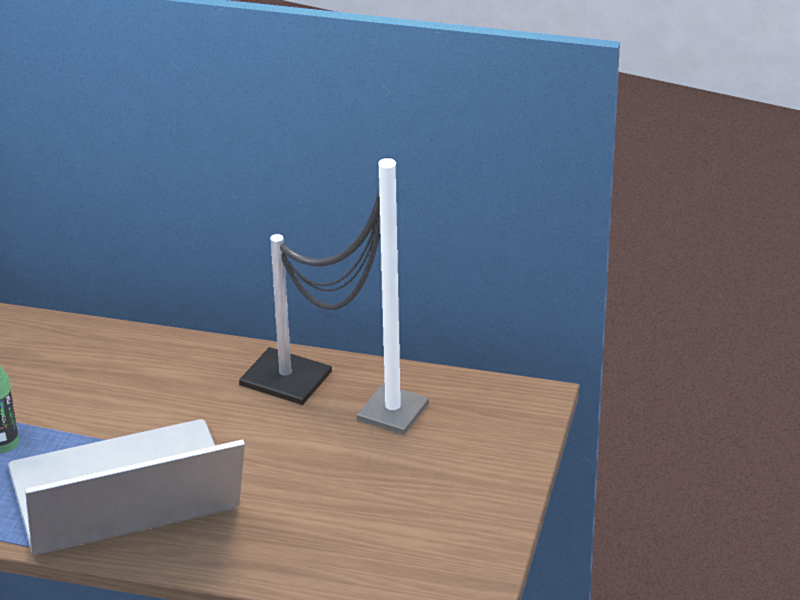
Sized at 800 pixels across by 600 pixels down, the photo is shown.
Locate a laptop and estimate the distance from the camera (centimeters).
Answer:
(125,487), 280.4 centimeters

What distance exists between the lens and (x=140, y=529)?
9.605 ft

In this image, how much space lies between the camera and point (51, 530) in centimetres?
284.4

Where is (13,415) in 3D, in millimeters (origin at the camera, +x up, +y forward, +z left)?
(-174, 3060, 581)

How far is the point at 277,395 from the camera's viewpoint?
10.408ft

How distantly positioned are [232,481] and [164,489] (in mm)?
102

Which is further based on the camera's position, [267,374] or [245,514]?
[267,374]

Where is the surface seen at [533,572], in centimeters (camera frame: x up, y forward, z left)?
(-49.4, 368.8, -24.2)

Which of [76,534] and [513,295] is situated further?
[513,295]

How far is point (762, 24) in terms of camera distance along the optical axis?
5515 mm

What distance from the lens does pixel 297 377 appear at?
3193 millimetres

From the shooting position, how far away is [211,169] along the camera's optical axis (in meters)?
3.34

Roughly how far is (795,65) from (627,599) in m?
2.01

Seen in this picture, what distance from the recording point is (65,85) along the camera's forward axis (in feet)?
10.87

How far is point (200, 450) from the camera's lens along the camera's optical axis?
9.160 ft

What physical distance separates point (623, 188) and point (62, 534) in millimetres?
2731

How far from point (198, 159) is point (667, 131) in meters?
2.45

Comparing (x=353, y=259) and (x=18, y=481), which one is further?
(x=353, y=259)
